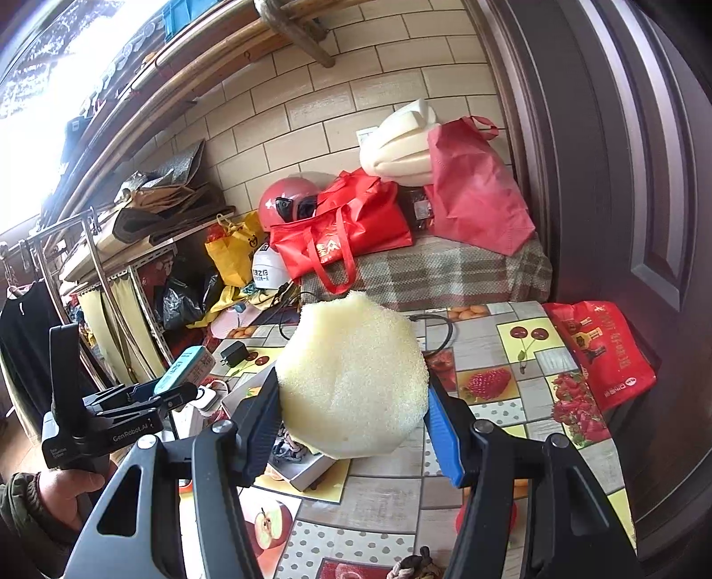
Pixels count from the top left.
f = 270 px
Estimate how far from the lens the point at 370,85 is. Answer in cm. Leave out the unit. 77.9
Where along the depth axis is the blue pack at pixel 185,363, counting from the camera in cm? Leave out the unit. 23.6
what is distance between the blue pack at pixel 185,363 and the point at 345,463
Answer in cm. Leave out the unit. 26.3
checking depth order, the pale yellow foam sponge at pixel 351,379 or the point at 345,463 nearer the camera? pale yellow foam sponge at pixel 351,379
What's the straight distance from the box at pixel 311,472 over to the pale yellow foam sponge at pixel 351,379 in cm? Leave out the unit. 30.0
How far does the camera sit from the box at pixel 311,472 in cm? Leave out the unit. 32.1
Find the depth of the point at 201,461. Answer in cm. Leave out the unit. 5.6
